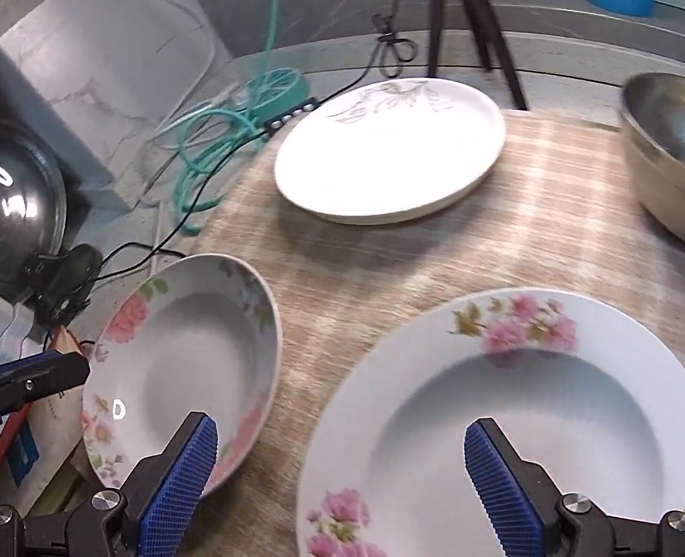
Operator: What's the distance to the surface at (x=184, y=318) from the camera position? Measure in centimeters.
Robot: 28
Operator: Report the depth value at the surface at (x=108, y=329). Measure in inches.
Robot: 11
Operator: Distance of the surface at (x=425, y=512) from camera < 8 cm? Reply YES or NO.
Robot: NO
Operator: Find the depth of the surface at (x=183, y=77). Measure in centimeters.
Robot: 52
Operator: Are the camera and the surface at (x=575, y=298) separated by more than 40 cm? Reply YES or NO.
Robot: NO
